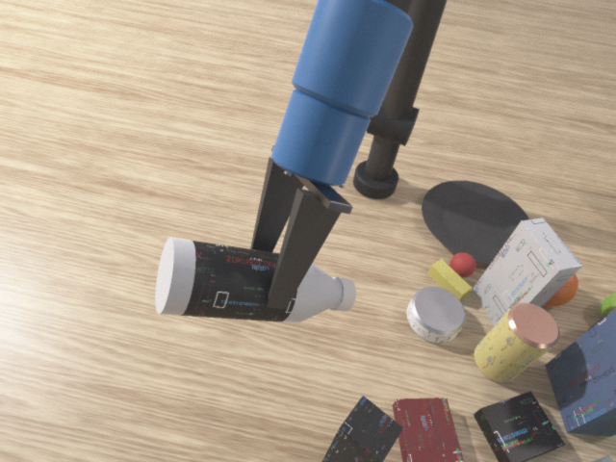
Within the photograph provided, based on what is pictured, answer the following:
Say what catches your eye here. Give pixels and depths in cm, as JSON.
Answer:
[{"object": "box", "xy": [526, 269], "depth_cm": 59.7}, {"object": "plate", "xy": [471, 218], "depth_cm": 83.2}]

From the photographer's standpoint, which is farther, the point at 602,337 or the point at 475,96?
the point at 475,96

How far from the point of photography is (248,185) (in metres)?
0.837

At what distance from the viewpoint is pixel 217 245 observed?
1.048 feet

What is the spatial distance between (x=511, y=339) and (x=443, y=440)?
0.510 ft

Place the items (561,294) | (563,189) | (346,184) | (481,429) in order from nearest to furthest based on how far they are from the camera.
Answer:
(481,429)
(561,294)
(346,184)
(563,189)

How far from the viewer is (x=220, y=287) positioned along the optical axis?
0.302 metres

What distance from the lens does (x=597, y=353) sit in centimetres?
54.1

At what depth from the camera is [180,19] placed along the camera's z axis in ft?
4.154

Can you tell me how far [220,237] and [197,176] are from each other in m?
0.164

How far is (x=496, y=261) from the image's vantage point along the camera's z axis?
65.5 cm

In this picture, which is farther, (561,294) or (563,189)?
(563,189)

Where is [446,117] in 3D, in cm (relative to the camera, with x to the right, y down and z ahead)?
(34.6, -28.3, 106.1)

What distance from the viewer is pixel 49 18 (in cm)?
119.3

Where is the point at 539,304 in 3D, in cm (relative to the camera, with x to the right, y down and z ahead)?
(33.7, 10.7, 61.7)

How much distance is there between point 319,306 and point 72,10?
1.335 metres

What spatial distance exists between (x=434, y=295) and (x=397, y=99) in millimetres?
320

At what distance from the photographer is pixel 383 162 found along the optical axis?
2.600 feet
